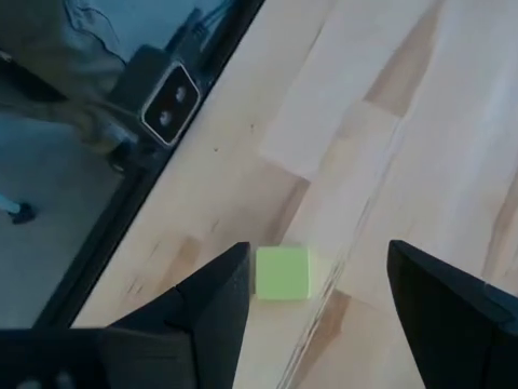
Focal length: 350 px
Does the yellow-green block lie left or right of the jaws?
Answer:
Left.
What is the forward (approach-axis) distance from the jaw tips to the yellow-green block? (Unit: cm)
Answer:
7.7 cm.
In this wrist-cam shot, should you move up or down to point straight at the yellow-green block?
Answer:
Down.
